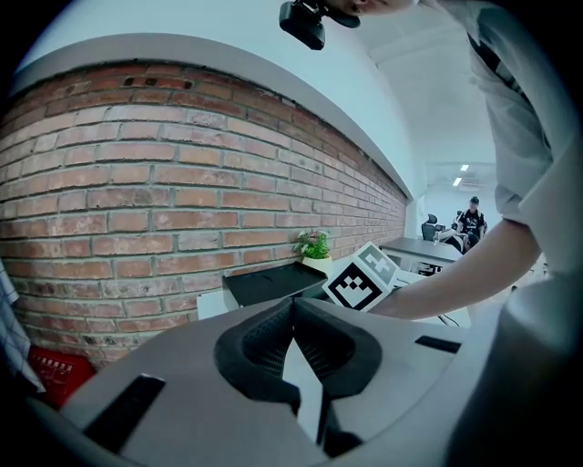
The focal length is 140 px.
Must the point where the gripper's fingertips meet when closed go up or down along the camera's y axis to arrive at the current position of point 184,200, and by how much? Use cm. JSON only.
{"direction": "up", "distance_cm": 13.5}

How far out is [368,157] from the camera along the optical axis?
0.954 meters

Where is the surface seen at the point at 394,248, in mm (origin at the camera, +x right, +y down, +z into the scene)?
(1039, 185, 1204)

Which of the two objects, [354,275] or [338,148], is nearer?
[354,275]

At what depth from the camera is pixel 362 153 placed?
2.912 feet

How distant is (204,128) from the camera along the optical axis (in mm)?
310

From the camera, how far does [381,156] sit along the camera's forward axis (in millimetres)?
849

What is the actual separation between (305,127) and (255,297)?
67.9cm

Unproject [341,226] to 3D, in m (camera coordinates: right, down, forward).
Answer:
(0.283, -0.021, 0.772)

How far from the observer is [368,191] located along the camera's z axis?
1.000 meters

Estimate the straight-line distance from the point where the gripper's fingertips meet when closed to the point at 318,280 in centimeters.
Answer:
26.7

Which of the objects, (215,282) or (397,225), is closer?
(215,282)

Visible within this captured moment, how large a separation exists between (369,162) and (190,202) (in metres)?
1.221

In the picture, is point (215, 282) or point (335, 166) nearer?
point (215, 282)

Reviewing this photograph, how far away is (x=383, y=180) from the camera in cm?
125.8

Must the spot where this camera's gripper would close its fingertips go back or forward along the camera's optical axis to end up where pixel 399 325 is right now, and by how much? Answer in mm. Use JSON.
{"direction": "back", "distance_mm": 59}

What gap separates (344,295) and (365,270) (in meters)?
0.045

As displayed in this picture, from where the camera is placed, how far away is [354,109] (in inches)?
20.71

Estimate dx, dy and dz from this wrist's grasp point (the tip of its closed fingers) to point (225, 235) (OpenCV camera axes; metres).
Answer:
(-0.209, -0.037, 0.280)

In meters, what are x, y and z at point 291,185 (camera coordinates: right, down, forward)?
(-0.005, -0.174, 0.521)

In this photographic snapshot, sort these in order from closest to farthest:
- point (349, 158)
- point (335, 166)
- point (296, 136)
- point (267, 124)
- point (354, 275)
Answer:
point (354, 275), point (267, 124), point (296, 136), point (335, 166), point (349, 158)

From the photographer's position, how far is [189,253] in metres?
0.332

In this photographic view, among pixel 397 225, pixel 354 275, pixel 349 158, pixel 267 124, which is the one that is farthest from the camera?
pixel 397 225

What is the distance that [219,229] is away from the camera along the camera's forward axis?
37.9 centimetres

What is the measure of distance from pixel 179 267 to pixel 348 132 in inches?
37.65

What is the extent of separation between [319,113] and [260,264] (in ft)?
2.287

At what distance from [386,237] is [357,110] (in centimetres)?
143.2
